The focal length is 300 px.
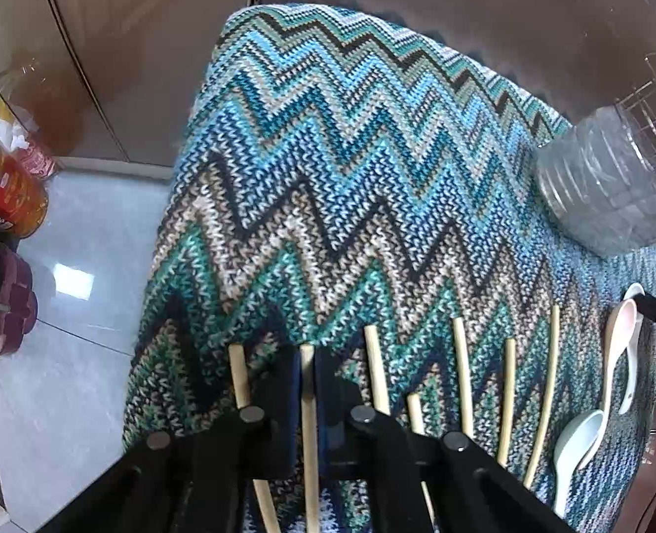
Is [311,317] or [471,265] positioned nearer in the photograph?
[311,317]

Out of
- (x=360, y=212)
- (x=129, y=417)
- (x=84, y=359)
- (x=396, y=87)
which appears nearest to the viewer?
(x=129, y=417)

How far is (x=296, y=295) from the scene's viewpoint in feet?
0.412

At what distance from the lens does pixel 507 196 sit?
0.568ft

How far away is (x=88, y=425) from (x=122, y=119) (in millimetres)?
621

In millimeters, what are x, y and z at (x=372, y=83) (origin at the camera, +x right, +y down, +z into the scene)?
(30, -119, 170)

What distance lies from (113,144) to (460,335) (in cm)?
61.8

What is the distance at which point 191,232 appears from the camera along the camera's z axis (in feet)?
0.364

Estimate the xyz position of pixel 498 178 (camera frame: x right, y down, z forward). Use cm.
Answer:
(11.5, -5.9, 17.5)

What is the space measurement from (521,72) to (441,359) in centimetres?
30.1

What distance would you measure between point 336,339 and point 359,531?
0.100 metres

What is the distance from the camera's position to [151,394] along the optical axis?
97mm

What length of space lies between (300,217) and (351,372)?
7.1 cm

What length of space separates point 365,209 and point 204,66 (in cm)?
29.8

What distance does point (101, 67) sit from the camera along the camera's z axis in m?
0.255

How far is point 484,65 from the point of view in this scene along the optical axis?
221 mm

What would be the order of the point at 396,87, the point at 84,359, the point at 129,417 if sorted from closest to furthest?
the point at 129,417
the point at 396,87
the point at 84,359

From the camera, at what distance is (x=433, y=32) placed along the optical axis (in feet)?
0.690

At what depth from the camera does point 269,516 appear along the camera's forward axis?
9.6 cm

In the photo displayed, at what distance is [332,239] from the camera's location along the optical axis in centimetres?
13.6

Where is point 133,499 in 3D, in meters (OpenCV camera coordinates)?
(-0.040, 0.049, 0.039)

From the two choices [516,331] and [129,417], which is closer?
[129,417]

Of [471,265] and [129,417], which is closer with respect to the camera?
[129,417]
